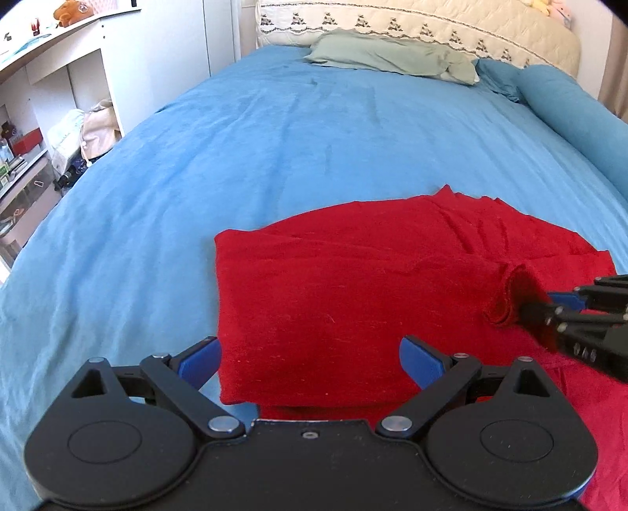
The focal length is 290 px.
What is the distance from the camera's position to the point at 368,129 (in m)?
0.446

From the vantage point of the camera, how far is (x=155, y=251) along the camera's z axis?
10.23 inches

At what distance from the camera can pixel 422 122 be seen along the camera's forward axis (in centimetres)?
49.4

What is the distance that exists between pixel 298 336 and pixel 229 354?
0.047 metres

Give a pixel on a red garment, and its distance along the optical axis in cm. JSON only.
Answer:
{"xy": [353, 283], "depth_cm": 21.5}

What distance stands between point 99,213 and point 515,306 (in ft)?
1.479

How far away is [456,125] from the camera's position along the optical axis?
1.666ft

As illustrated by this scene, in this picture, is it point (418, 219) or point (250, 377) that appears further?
point (418, 219)

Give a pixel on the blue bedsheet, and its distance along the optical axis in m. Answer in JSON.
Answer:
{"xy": [255, 149], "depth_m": 0.386}

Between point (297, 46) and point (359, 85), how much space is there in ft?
2.428

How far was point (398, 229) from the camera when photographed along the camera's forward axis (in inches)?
11.09

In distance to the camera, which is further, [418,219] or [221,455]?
[418,219]

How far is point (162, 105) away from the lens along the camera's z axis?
2.305ft

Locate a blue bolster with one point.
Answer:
(568,114)

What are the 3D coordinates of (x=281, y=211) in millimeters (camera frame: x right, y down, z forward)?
(-34, -66, 303)

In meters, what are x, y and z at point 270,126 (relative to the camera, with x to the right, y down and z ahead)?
(-0.073, -0.246, 0.438)

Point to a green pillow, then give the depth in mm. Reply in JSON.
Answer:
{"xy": [392, 54], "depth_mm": 801}

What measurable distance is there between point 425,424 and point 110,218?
0.369m

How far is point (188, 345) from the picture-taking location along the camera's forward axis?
0.202m

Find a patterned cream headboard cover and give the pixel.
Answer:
[431,28]

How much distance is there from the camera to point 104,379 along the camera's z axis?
0.069 meters

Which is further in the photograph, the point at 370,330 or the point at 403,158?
the point at 403,158
